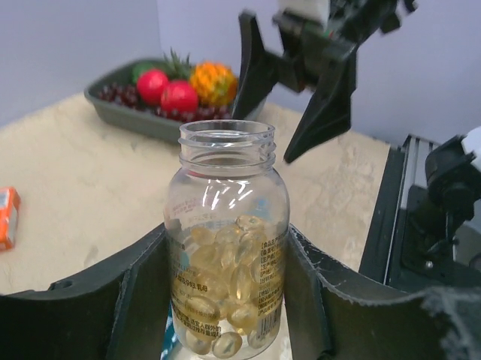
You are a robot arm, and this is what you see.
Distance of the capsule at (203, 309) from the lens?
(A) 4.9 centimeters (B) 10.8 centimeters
(B) 10.8 centimeters
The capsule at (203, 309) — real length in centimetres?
1.4 centimeters
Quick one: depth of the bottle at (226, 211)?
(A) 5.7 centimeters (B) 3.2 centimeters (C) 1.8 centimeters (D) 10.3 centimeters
(D) 10.3 centimeters
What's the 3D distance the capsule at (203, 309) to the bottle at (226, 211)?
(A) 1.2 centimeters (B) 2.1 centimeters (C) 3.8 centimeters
(C) 3.8 centimeters
